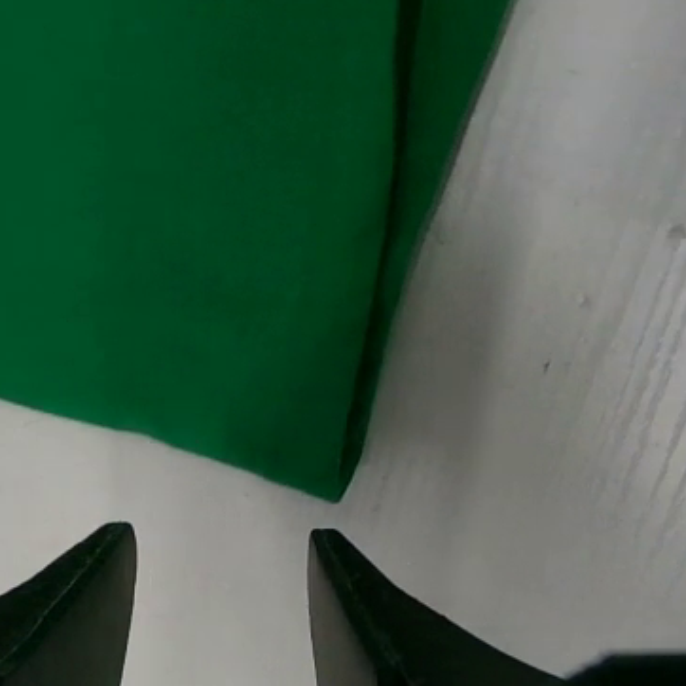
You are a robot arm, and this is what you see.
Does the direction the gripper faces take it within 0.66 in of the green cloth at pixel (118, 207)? No.
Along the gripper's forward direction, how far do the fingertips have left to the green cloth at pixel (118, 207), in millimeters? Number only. 78
